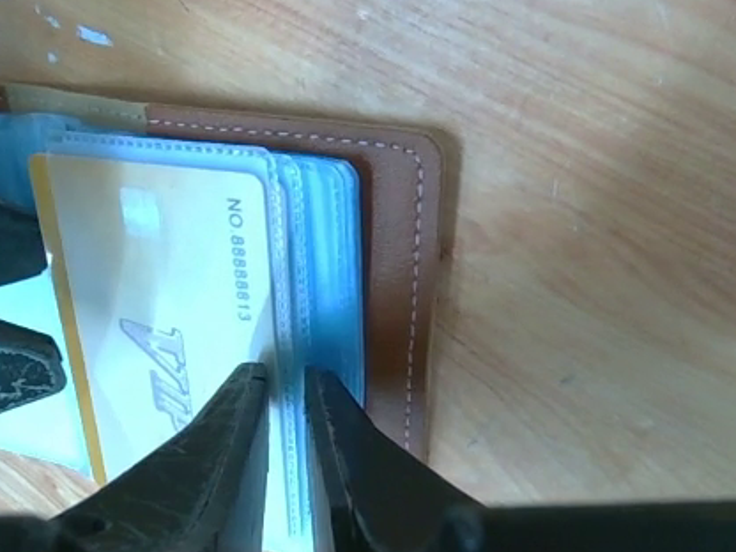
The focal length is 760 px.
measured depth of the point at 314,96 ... 5.2in
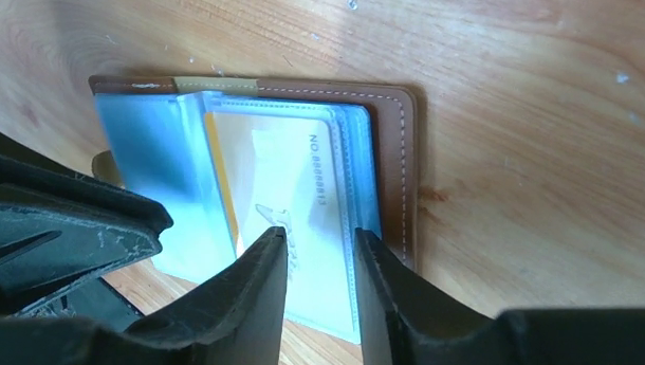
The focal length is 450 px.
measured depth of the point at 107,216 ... 6.6in
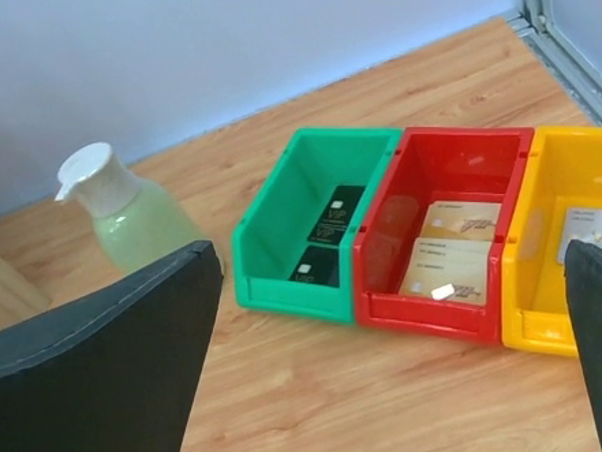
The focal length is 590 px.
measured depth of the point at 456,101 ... 25.7in
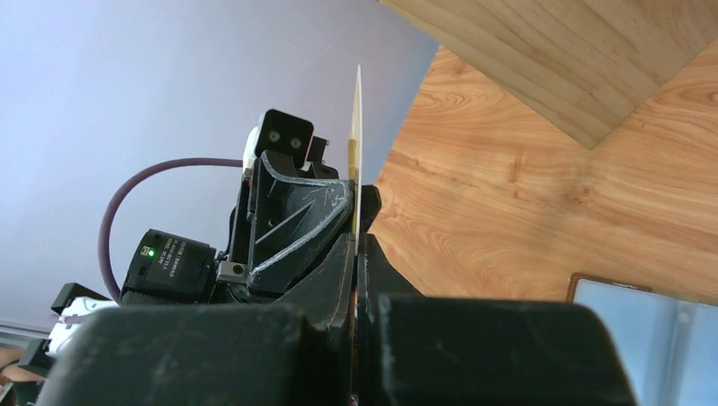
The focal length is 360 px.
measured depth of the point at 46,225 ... 23.7in
